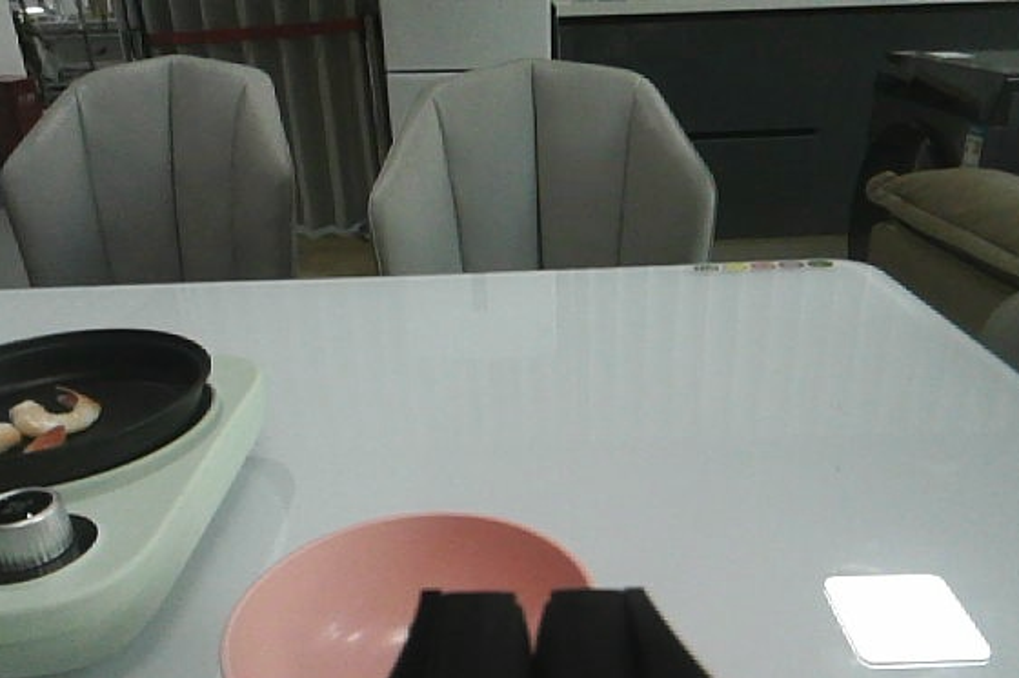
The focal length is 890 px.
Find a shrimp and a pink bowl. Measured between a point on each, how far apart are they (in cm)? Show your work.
Shrimp: at (31, 417), depth: about 47.2 cm
Pink bowl: at (313, 637), depth: about 34.3 cm
Offset across the image: about 19.5 cm
Depth offset = 47.2 - 34.3 = 12.9 cm
Distance = sqrt(offset across the image^2 + depth offset^2) = sqrt(19.5^2 + 12.9^2) = 23.4 cm
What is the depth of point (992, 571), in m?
0.439
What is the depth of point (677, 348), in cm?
72.0
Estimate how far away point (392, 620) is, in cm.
37.0
